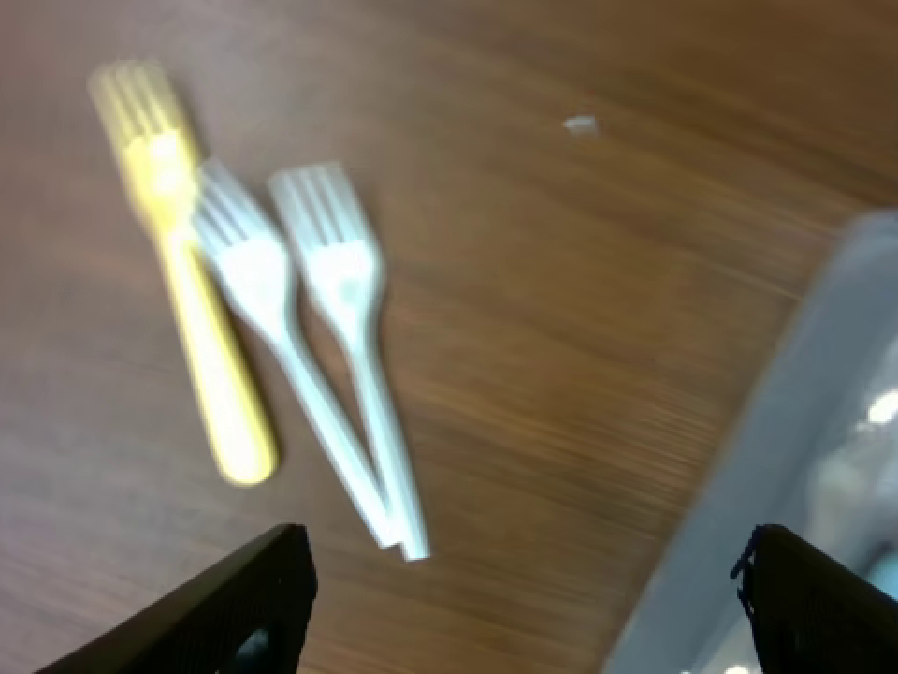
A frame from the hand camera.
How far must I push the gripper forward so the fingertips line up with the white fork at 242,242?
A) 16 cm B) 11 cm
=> A
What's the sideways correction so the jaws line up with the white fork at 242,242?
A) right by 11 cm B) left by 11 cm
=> B
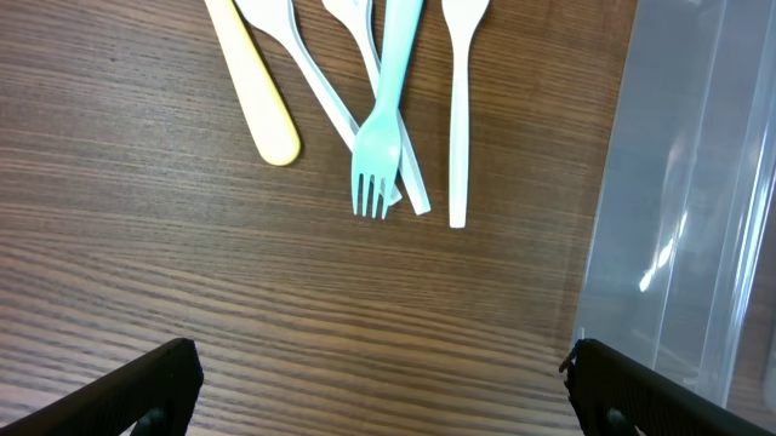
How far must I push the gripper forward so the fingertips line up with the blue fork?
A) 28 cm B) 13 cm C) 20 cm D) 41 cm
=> B
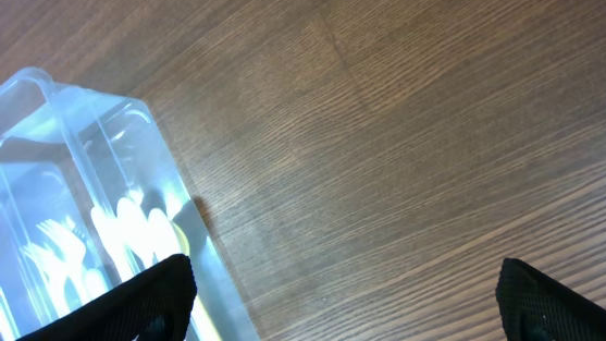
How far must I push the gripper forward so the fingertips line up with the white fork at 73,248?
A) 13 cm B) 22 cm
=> B
